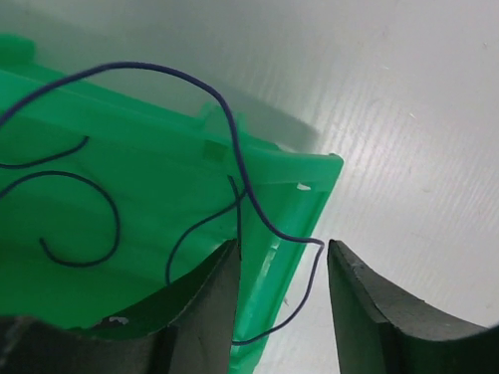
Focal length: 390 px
Q1. What is the distance that the fingertips are from the green tray at x=137, y=164?
A1. 9.0 cm

